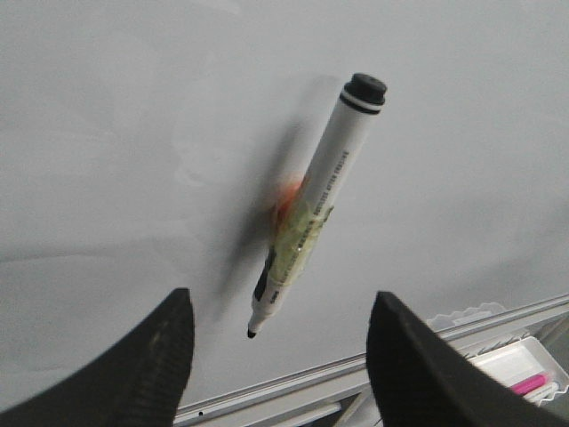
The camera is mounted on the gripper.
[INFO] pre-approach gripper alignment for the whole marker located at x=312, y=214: right: 0.012 m, up: 0.005 m
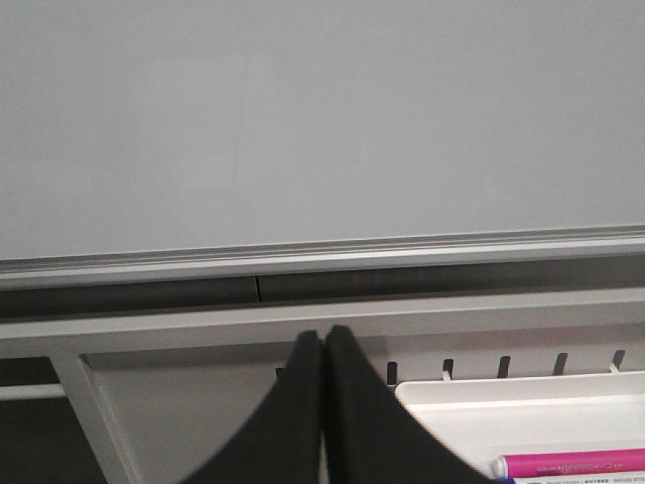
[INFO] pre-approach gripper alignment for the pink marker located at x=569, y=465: right: 0.163 m, down: 0.190 m
